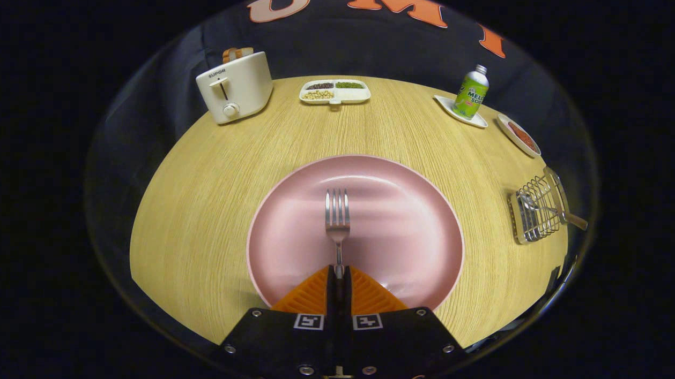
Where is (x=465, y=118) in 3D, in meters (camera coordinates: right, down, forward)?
(0.327, -0.219, 0.326)

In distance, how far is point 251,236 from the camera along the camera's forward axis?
14.7cm

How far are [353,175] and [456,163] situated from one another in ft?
0.590

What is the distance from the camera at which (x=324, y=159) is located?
0.636ft

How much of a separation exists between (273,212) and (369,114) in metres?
0.273

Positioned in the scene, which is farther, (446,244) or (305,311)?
(446,244)

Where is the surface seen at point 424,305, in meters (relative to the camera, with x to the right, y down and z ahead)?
(0.080, 0.122, 0.112)

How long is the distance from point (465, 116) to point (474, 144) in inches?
5.03

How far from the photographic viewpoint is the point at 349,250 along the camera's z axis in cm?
16.3

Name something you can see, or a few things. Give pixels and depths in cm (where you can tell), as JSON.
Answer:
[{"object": "wire cutlery holder", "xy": [534, 211]}, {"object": "light wooden table", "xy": [207, 185], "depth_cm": 22.0}, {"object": "round pink plate", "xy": [294, 243], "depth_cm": 16.5}, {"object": "wooden handle", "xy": [575, 218]}, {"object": "silver metal fork", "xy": [336, 217]}]

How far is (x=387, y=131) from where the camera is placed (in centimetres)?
28.1

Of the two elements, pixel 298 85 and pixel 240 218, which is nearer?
pixel 240 218

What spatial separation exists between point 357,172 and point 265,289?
0.176m

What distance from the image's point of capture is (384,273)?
147mm

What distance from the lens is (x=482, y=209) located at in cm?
18.7

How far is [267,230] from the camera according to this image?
164 mm

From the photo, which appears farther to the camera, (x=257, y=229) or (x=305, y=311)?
(x=257, y=229)

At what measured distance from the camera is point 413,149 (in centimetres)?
25.5
